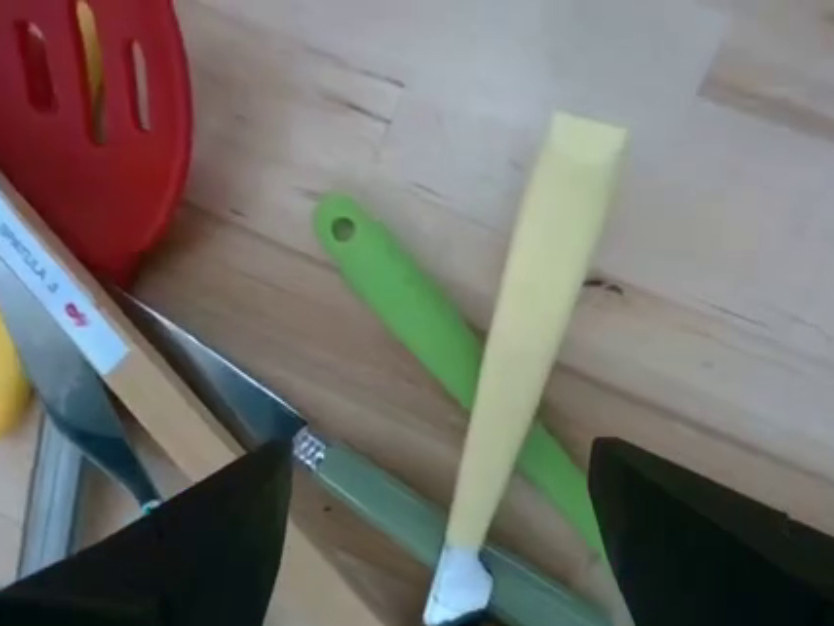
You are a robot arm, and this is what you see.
Q: Looking at this image, which object is farther from the gripper's fingertips: the yellow-handled grey spatula at pixel <530, 332> or the red slotted spoon at pixel <82, 117>? Format: JSON
A: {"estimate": "red slotted spoon"}
Q: Is the gripper on the left-hand side of the wooden-handled spatula at pixel <55, 293>? Format: JSON
A: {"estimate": false}
Q: In the frame, is the wooden-handled spatula at pixel <55, 293> to the right or to the left of the green-handled utensil at pixel <414, 322>? Format: JSON
A: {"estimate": "left"}
Q: Toward the red slotted spoon at pixel <82, 117> in the image: is the wooden-handled spatula at pixel <55, 293> moved up or down? Format: JSON
A: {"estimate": "up"}
Q: If someone slid the red slotted spoon at pixel <82, 117> over to the green-handled utensil at pixel <414, 322>, would it travel up or down in the frame? Format: JSON
A: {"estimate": "down"}
